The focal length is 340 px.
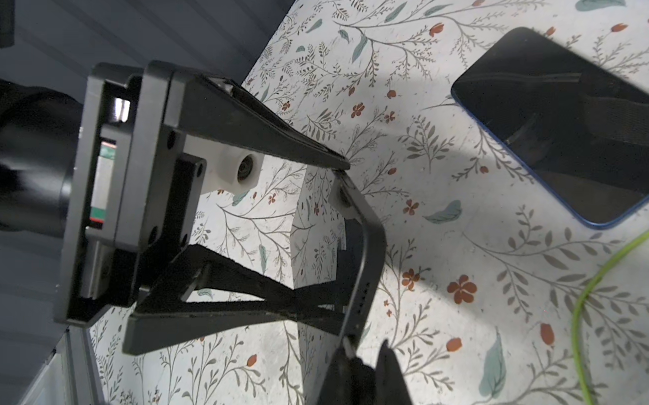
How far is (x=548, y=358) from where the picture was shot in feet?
0.512

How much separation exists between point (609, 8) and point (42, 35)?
610mm

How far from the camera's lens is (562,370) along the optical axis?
0.495 feet

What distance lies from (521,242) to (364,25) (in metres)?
0.311

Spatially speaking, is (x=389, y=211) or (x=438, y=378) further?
(x=389, y=211)

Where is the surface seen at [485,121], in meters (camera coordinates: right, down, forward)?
(0.115, -0.054, 0.223)

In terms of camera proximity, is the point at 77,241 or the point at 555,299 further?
the point at 555,299

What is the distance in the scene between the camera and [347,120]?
33.4 cm

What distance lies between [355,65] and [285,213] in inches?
6.83

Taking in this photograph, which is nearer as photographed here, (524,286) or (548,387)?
(548,387)

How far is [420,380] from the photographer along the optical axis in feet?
0.633

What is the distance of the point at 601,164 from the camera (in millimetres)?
166

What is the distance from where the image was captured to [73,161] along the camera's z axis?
13.3 centimetres

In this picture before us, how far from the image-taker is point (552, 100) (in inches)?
7.75

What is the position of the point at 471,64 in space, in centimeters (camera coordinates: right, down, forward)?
(12.4, -10.9, 26.2)

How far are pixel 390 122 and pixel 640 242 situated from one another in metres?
0.196

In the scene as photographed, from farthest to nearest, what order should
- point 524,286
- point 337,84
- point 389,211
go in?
point 337,84
point 389,211
point 524,286

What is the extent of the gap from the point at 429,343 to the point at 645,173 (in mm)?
144

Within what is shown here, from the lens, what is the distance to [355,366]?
8.6cm

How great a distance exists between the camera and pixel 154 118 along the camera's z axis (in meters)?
0.117

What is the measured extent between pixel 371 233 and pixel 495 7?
0.270 metres

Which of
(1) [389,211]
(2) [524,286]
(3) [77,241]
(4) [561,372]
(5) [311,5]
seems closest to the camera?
(3) [77,241]

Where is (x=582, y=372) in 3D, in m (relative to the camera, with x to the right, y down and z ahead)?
(0.118, 0.073, 0.144)
